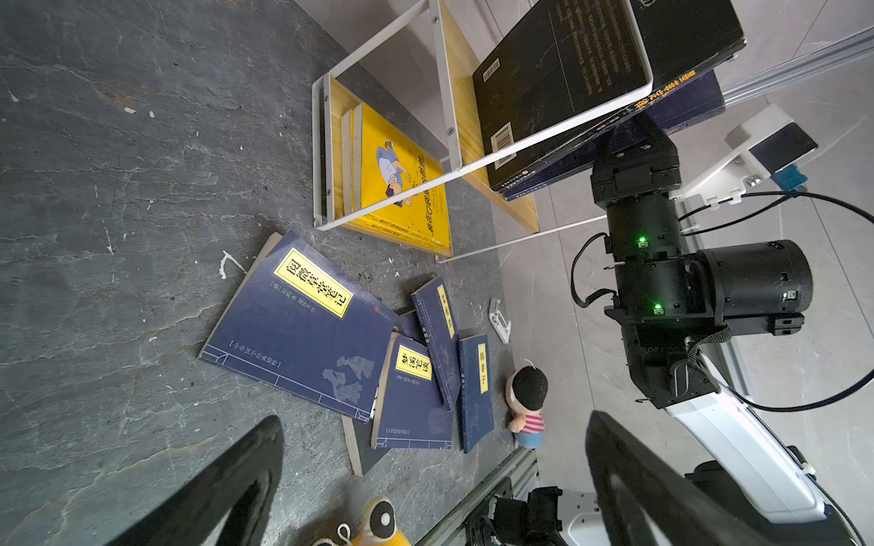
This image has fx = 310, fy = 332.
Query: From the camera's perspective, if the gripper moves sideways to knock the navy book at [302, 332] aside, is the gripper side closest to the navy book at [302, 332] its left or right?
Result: Left
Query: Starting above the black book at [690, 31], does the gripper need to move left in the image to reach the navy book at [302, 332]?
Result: Yes
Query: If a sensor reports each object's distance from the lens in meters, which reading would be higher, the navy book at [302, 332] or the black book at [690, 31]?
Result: The navy book
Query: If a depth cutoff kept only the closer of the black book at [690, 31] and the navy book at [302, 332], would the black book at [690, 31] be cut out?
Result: No
